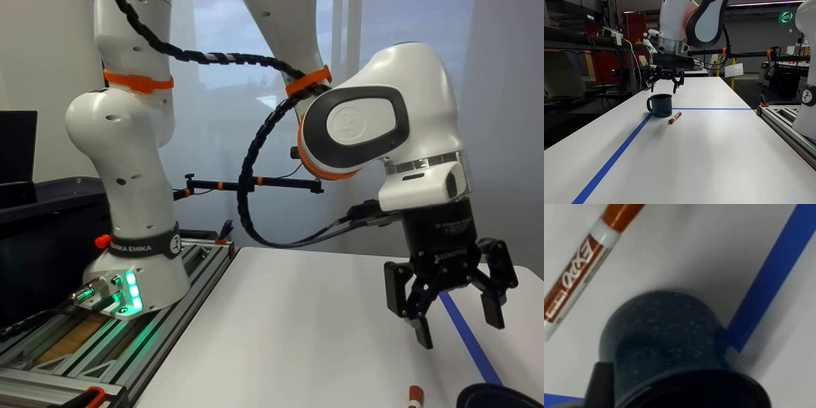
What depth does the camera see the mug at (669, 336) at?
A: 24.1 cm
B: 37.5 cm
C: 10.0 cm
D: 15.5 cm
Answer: A: 24.1 cm
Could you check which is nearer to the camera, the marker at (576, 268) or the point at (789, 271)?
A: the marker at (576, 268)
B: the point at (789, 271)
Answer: A: the marker at (576, 268)
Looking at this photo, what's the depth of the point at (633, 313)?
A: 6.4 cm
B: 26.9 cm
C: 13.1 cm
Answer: B: 26.9 cm
